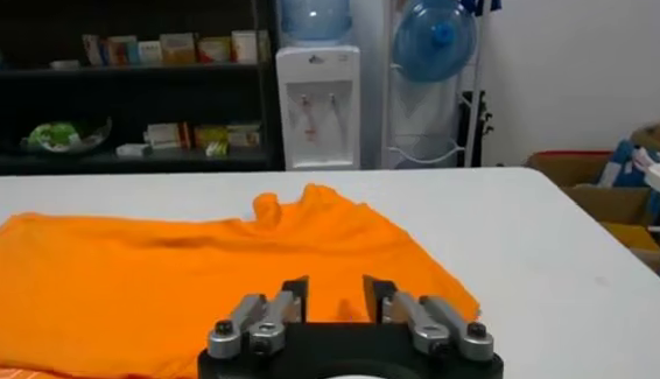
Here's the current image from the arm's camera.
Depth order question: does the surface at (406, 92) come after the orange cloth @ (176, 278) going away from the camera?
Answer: yes
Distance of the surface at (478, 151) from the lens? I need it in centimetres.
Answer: 171.1 cm
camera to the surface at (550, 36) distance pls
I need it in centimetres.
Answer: 163.7 cm
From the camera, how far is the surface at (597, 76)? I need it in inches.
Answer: 66.9 in
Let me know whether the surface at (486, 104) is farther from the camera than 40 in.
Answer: yes
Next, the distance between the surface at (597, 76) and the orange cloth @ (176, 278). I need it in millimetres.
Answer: 1961 mm
